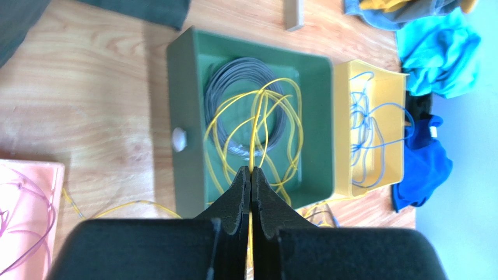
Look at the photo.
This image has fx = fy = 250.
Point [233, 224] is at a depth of 2.8 in.
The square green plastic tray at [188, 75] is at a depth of 8.5 in.
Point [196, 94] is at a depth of 8.2 in.
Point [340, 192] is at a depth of 14.7 in.
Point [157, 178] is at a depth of 9.9 in.
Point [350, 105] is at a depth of 13.9 in.
